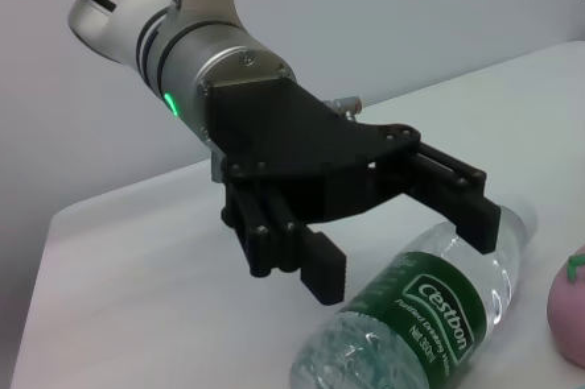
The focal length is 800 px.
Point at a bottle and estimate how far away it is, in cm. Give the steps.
Position in the image: (369, 376)
Endpoints: (371, 284), (470, 357)
Apparent size = √((470 − 371)² + (357 − 284)²) = 123 px
Real size ≈ 5.5 cm
Depth = focal length × real size ÷ apparent size = 800 × 5.5 ÷ 123 = 35.8 cm
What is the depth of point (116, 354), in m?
0.491
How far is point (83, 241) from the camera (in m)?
0.694
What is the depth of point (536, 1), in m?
0.923
